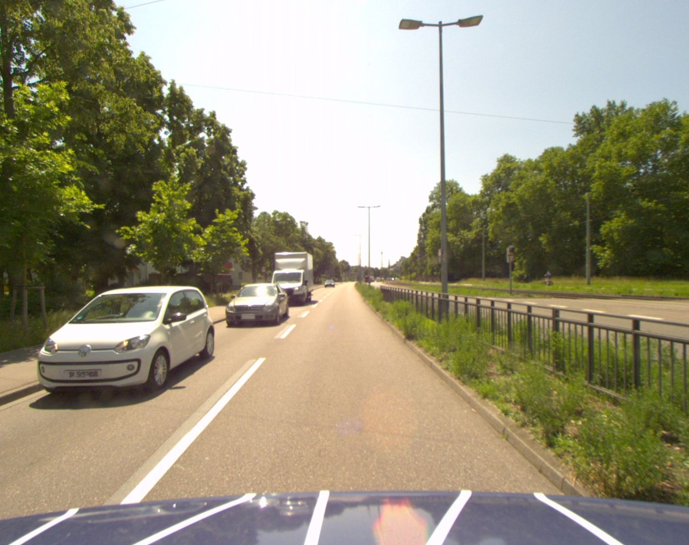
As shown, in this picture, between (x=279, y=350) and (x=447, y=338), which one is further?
(x=279, y=350)

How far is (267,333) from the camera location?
1292cm

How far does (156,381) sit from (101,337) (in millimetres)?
1013

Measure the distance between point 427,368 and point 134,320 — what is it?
17.3ft

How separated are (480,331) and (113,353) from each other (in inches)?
293

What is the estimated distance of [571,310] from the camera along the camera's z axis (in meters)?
19.5

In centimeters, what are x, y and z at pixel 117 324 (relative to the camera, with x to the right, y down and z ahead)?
(-412, 93, 731)

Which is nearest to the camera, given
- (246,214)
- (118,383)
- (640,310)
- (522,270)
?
(118,383)

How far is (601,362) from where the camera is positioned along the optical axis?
16.6 ft

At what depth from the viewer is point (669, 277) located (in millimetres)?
49745

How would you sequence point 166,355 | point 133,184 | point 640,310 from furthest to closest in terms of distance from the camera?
point 133,184 → point 640,310 → point 166,355

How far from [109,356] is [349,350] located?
17.5 ft

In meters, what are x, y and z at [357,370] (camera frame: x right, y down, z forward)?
(0.19, 1.75, 7.47)

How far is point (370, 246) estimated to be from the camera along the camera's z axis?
140ft

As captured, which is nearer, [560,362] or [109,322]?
[560,362]

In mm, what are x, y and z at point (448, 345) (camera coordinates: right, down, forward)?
(1678, 1214, 6971)

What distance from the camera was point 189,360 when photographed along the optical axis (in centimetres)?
706

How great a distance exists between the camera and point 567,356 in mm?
5446

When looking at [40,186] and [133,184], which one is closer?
[40,186]

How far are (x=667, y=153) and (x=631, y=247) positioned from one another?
12.2 meters

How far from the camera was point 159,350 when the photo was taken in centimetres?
583

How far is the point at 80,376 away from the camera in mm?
5161

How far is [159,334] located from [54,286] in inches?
562
